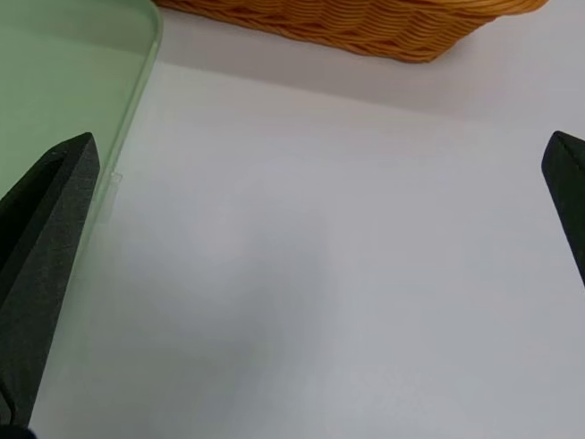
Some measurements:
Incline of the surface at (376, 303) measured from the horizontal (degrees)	0°
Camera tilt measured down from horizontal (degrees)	62°
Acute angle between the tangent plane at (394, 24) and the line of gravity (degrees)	21°
